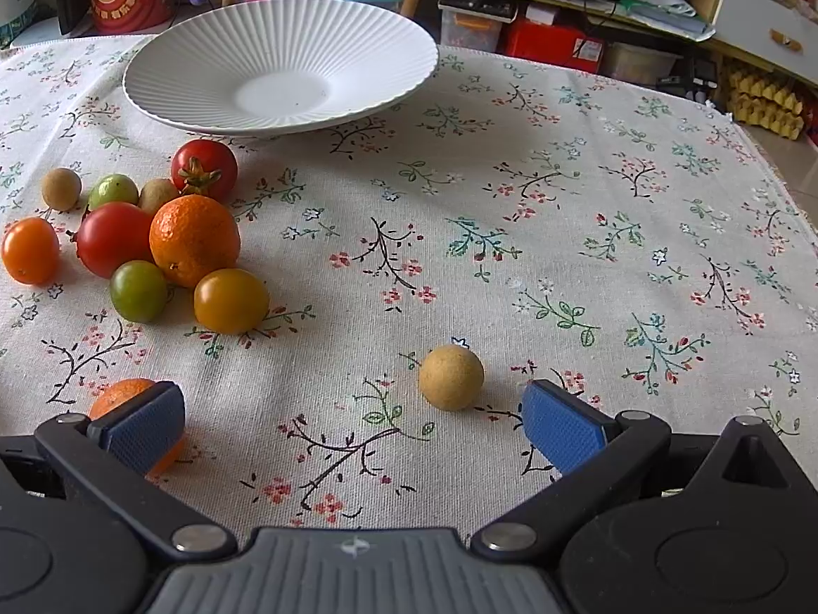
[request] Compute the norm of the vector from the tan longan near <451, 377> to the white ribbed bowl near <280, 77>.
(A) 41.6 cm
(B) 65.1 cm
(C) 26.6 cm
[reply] (C)
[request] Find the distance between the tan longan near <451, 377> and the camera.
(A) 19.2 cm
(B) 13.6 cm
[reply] (A)
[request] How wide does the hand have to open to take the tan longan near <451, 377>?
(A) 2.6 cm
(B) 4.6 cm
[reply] (A)
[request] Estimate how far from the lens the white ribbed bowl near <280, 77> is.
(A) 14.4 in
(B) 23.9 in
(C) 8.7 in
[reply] (A)
